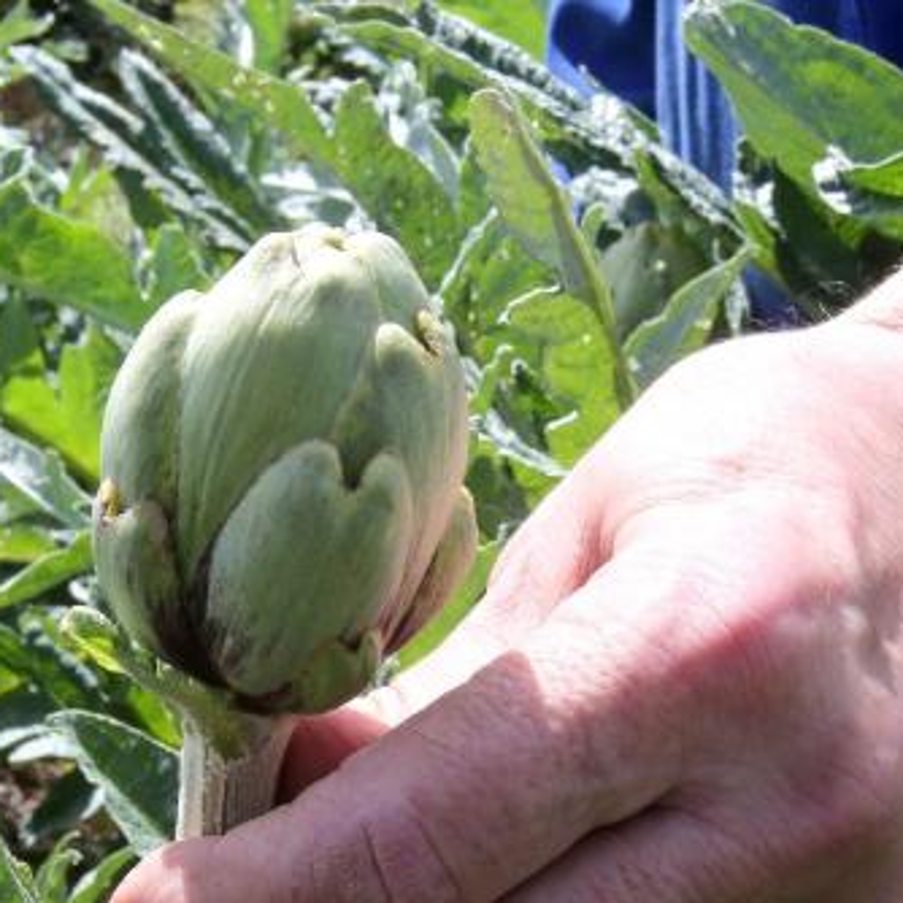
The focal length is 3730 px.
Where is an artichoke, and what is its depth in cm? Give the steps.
Location: (285, 471)
Opposite edges: (236, 704), (339, 233)
Apparent span = sqrt((339 - 236)**2 + (704 - 233)**2) = 482 px
Real span ~ 8.0 cm
Depth = focal length * real span / apparent span = 3730 * 8.0 / 482 = 61.9 cm
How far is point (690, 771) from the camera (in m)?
0.673
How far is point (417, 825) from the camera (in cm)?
64.6
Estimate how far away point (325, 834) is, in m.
0.643
